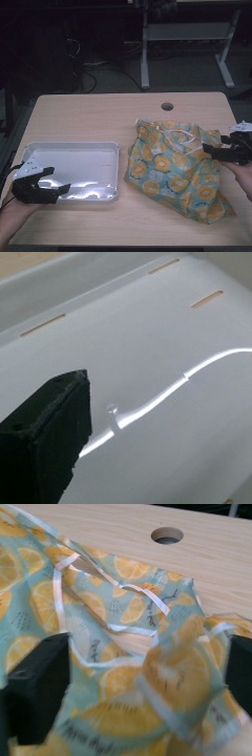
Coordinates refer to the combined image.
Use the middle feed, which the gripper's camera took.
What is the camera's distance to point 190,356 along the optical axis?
0.694ft

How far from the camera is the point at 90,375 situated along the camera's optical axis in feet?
0.692

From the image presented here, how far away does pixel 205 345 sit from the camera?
0.215 metres

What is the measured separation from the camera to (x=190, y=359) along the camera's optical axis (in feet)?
0.690

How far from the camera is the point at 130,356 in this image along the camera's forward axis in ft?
0.710

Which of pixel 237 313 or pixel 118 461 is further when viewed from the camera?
pixel 237 313

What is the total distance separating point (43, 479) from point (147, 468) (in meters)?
0.109

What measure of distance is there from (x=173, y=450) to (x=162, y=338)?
8.5 cm

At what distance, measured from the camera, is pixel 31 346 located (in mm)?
228

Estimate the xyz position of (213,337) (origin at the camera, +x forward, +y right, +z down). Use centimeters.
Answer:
(21.9, 6.6, -3.1)

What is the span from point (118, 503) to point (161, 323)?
131 millimetres

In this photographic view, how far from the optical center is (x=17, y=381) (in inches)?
8.41

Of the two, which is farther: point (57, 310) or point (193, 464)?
point (57, 310)

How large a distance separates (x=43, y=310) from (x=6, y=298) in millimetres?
29

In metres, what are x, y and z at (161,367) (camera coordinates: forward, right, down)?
(0.209, 0.025, -0.007)

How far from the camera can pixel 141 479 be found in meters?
0.171

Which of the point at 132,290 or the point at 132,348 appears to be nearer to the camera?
the point at 132,348
